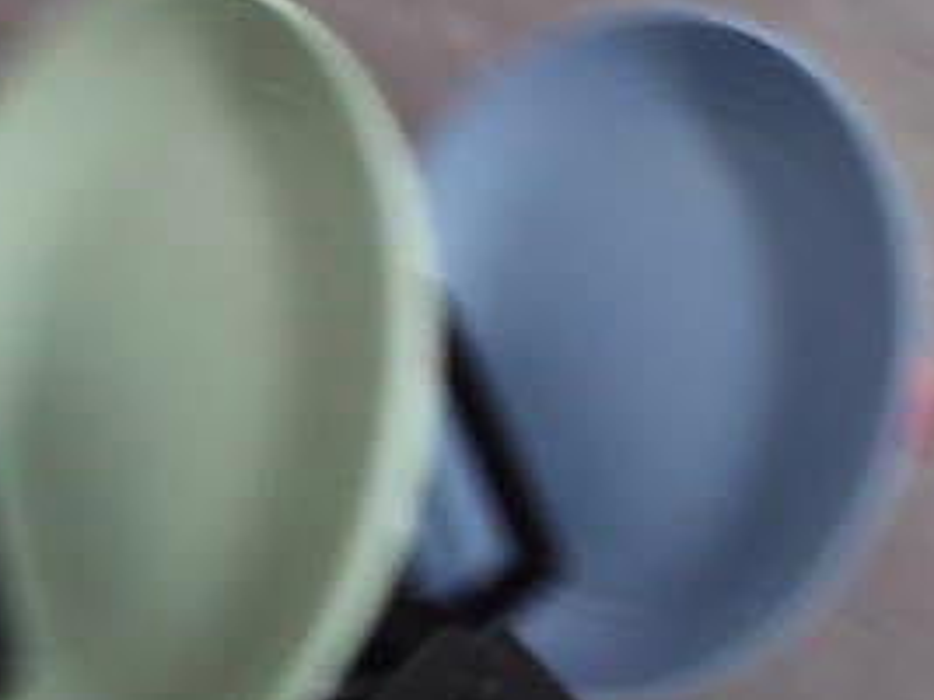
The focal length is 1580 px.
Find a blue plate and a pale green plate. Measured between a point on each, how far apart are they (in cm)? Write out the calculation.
Blue plate: pixel (676, 232), depth ≈ 48.4 cm
Pale green plate: pixel (162, 243), depth ≈ 40.9 cm
Offset in the image plane ≈ 14.2 cm
Depth offset = 48.4 - 40.9 = 7.5 cm
Straight-line distance = sqrt(offset in the image plane^2 + depth offset^2) = sqrt(14.2^2 + 7.5^2) = 16.1 cm
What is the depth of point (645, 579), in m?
0.469
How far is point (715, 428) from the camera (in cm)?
46.7
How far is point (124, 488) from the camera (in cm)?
40.5
